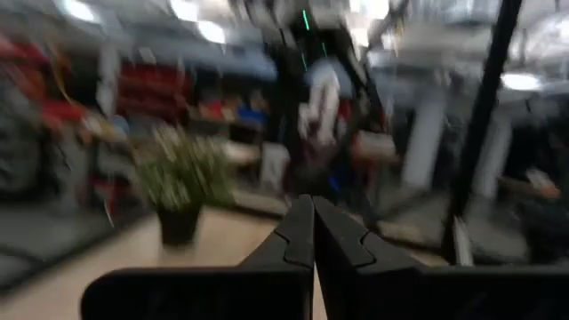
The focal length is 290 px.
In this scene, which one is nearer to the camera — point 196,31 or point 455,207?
point 455,207

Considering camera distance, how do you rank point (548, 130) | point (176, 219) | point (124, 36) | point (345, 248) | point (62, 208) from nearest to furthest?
point (345, 248), point (176, 219), point (62, 208), point (548, 130), point (124, 36)

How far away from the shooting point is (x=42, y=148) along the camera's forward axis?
9.199 ft

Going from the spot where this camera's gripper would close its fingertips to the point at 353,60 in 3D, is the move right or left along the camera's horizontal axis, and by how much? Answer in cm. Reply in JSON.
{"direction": "right", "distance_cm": 16.2}

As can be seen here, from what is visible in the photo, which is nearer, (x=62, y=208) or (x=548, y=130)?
(x=62, y=208)

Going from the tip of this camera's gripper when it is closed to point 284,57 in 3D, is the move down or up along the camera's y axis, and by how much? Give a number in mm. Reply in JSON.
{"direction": "up", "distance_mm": 248}

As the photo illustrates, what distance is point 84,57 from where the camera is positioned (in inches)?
152.57

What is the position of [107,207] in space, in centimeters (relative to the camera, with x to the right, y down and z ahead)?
(-178.7, 44.5, 284.6)

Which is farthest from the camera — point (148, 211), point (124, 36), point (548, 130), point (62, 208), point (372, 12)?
point (124, 36)

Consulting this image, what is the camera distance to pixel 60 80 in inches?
111.73

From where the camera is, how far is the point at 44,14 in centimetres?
371.7

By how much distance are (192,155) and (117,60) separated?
4.35 meters

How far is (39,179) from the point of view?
9.292ft

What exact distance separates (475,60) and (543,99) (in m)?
1.02

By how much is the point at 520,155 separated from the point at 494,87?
446.3 centimetres

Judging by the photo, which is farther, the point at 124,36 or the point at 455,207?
the point at 124,36

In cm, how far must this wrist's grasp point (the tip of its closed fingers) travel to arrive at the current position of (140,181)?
47.8

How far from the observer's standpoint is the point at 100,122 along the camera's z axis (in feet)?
8.61

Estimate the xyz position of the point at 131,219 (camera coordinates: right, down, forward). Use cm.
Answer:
(-33.7, 12.2, 62.1)

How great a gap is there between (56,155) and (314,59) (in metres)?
3.27

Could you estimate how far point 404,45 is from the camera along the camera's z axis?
4.27m

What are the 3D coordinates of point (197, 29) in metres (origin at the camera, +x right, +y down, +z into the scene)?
(-1.368, -2.056, 4.417)

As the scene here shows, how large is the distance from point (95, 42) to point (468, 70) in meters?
5.35

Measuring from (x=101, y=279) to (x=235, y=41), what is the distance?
4.89 metres

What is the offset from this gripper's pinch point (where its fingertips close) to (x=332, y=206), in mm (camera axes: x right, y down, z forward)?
(5, -5, -15)

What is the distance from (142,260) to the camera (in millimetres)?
489

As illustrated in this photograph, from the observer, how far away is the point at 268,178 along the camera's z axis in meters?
4.38
